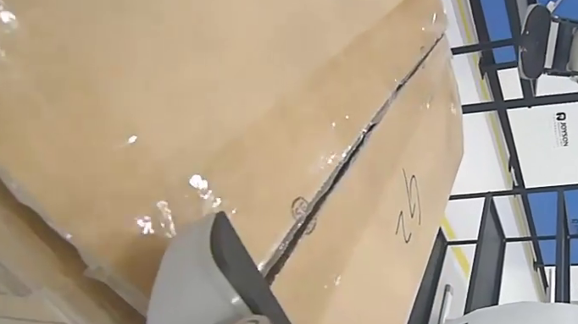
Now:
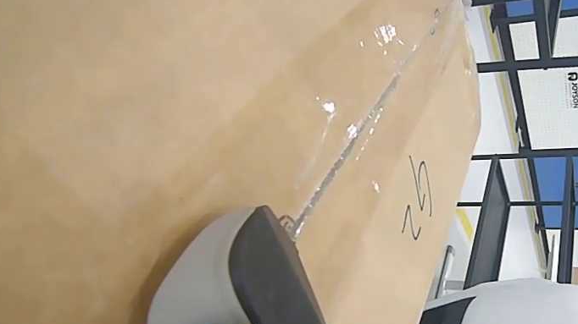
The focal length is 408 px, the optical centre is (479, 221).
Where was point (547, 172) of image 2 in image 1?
[540, 207]
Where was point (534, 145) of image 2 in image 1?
[527, 182]
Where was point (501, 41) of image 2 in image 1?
[490, 84]
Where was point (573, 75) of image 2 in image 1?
[561, 115]
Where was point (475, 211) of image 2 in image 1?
[470, 248]
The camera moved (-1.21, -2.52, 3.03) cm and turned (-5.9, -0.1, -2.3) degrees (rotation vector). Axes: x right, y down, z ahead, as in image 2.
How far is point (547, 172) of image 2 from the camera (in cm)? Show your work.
Same point in image 1: (540, 207)
Lens distortion: small
With the camera's turn undone = (540, 207) rotated by (5.9, 0.1, 2.3) degrees = (543, 167)
Disparity in y = 167 - 172 = -5 px, too small to triangulate
Depth by eye ~ 356.3 cm
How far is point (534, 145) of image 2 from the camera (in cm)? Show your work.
Same point in image 1: (527, 182)
Lens distortion: small
With the camera's turn undone = (527, 182) rotated by (5.9, 0.1, 2.3) degrees = (531, 141)
Disparity in y = 141 - 145 = -4 px, too small to triangulate
Depth by eye ~ 382.5 cm
